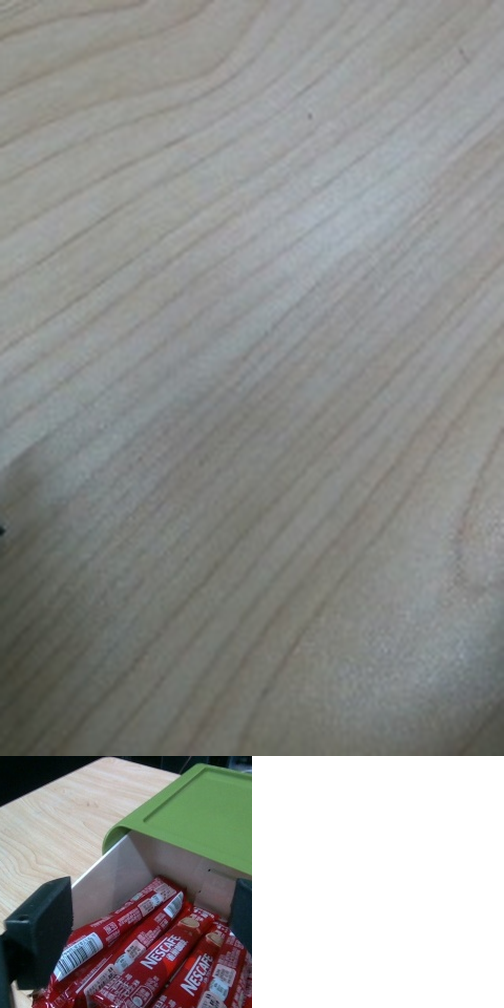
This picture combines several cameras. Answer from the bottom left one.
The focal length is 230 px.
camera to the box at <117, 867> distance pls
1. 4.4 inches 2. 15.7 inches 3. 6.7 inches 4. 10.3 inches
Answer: 3
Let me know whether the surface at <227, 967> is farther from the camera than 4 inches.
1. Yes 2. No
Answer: 1
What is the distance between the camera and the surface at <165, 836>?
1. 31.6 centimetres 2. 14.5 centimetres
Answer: 2
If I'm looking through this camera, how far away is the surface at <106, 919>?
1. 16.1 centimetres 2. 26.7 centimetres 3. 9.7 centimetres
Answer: 1
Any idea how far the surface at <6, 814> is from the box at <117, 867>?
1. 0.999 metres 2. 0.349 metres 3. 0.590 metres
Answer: 2
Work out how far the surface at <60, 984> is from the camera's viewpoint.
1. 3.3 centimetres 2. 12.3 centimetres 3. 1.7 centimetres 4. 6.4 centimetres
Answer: 2
